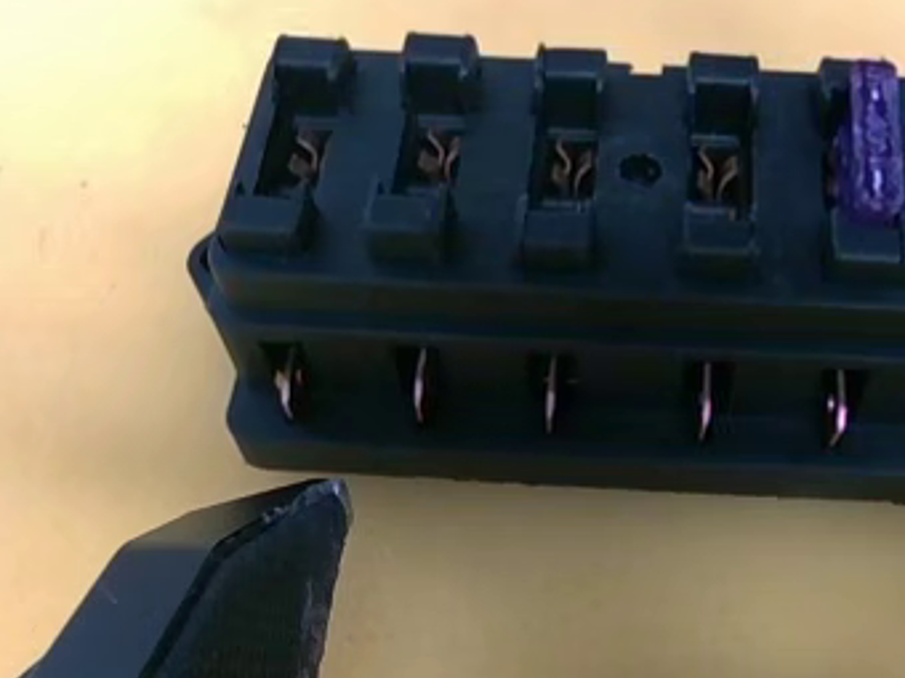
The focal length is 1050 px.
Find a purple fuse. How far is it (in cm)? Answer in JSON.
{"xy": [869, 139], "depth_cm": 10.8}
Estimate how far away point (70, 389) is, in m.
0.132
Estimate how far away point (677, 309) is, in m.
0.105
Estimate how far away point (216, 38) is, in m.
0.164
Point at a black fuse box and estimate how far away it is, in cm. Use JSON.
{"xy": [549, 267], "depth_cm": 10.6}
